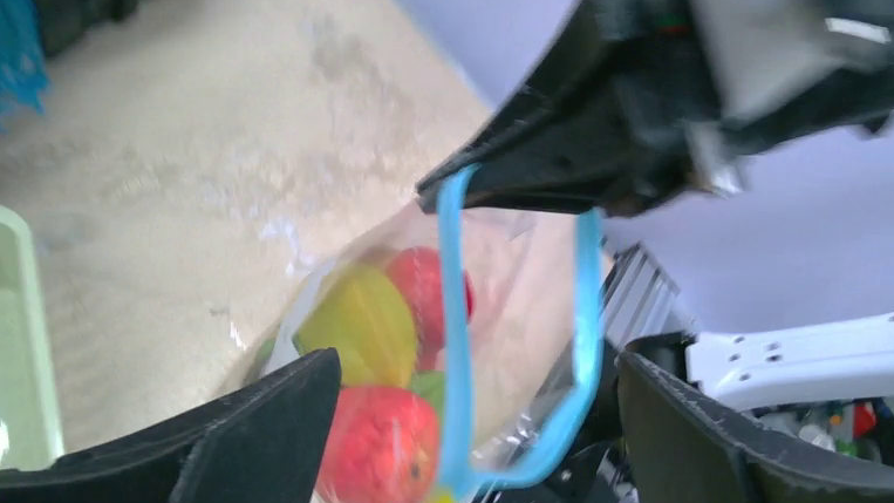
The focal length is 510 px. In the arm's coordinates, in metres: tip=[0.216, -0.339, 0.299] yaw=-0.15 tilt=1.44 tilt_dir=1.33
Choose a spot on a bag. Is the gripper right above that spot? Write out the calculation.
Bag: at (431, 348)
Spot straight below the gripper: (258, 498)
Error right in the image ≈ 0.053 m
Error up in the image ≈ 0.073 m
Image right, in the arm's axes = (cos(yaw), sin(yaw)) = (cos(-0.15), sin(-0.15)) = (0.989, -0.149)
Image up, in the arm's axes = (-sin(yaw), cos(yaw)) = (0.149, 0.989)
Move = error right × image right + error up × image up = 0.053 × (0.989, -0.149) + 0.073 × (0.149, 0.989) = (0.063, 0.064) m
Target = tip + move = (0.216, -0.339) + (0.063, 0.064) = (0.279, -0.275) m
Distance to move = √(0.063² + 0.064²) = 0.090 m
Lined up (within 0.02 m)? 0.090 ≥ 0.02, so no
